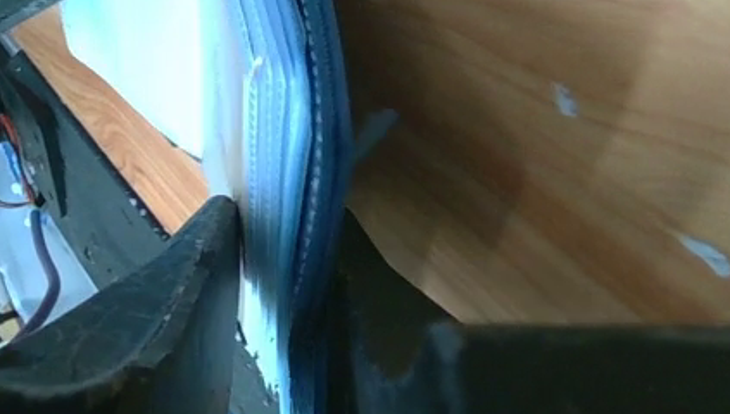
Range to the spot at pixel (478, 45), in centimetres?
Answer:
11.1
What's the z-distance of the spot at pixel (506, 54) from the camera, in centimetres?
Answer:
10.7
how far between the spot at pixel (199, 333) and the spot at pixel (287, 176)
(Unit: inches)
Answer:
1.2
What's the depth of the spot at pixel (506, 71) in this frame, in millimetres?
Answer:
109
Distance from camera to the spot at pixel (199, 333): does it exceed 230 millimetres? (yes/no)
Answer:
No
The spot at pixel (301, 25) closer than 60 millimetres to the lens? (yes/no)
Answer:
No
